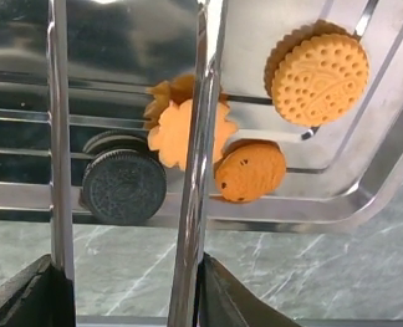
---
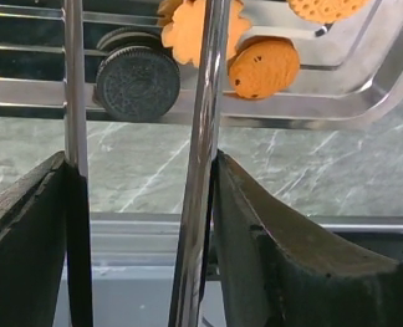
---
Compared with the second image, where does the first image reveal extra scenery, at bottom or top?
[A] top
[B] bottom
A
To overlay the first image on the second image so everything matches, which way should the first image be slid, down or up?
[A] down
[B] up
B
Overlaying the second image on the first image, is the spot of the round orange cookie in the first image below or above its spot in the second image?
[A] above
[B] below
B
